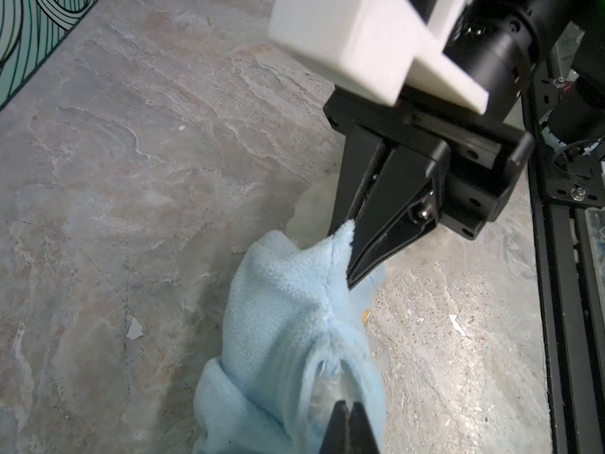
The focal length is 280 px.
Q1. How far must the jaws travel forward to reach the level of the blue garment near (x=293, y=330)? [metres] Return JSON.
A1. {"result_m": 0.037}

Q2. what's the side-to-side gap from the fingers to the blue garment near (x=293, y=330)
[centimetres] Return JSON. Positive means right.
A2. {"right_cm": -2.2}

